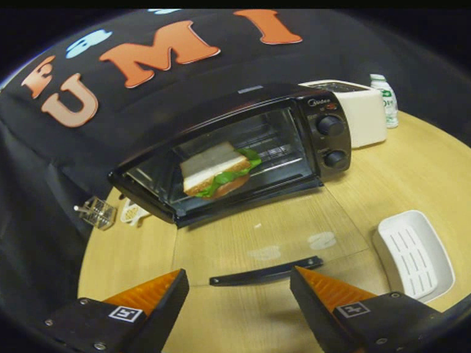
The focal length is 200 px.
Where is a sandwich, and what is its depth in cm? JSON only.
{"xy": [216, 169], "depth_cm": 30.0}
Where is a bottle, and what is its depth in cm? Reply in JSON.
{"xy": [380, 84], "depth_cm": 26.3}
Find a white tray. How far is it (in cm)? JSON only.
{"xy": [404, 235], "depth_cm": 16.8}
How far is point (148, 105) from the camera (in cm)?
59.3
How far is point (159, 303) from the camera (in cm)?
9.2
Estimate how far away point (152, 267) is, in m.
0.360
